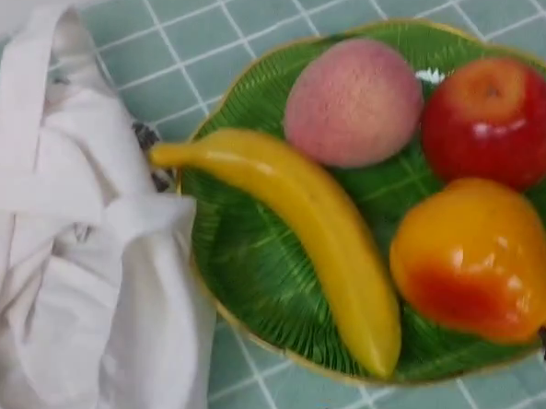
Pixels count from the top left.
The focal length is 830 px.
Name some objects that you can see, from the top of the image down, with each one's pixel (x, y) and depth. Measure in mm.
- pink peach: [359, 103], 459 mm
- yellow banana: [353, 275], 438 mm

